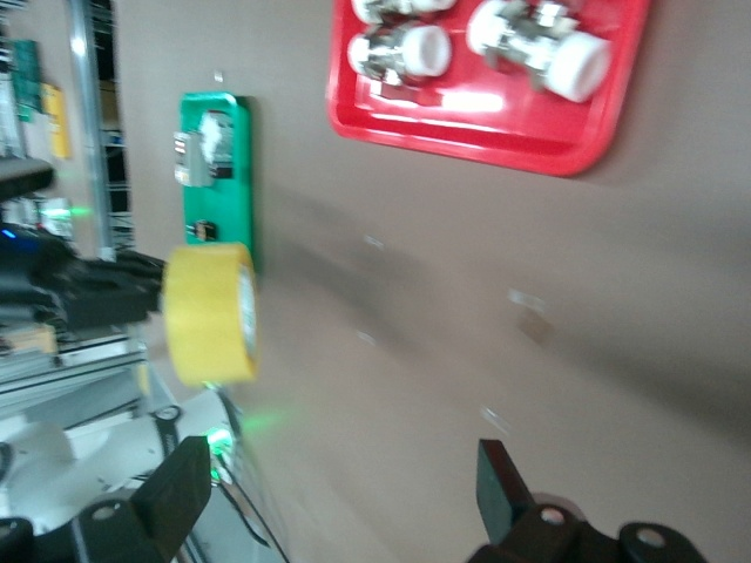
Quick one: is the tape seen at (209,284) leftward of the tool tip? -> Yes.
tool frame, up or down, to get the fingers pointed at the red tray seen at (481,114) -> Up.
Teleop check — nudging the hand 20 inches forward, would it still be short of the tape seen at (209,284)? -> No.
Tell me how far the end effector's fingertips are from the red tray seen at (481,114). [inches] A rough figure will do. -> 13 inches.
